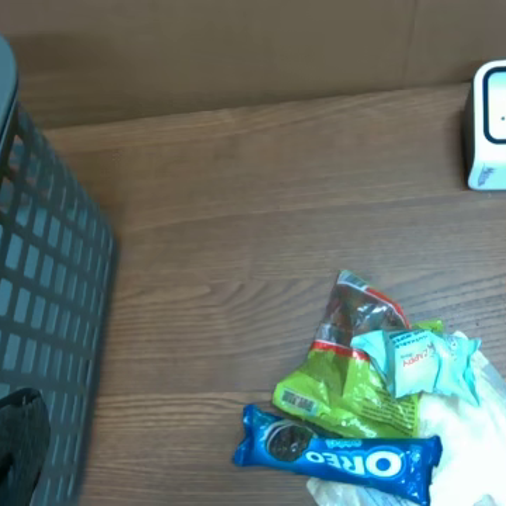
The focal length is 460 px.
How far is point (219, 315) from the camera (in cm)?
52.5
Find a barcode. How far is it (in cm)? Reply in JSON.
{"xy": [294, 399], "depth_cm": 45.6}
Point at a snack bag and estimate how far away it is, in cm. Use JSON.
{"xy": [333, 394], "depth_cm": 44.2}
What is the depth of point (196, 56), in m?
0.56
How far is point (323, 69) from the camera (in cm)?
57.7
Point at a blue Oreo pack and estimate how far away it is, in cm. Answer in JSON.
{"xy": [384, 464], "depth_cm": 38.9}
